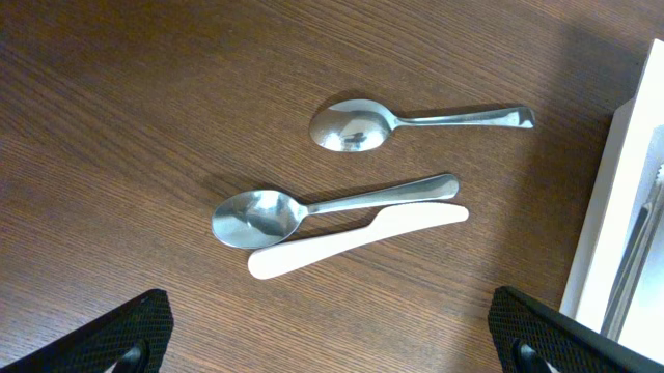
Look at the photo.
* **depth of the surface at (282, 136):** 26.4 cm
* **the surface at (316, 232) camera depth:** 25.6 cm
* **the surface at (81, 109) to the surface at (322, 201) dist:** 19.5 cm
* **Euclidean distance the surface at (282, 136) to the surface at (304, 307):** 13.1 cm
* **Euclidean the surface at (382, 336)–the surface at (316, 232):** 9.2 cm
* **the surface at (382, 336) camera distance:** 25.1 cm
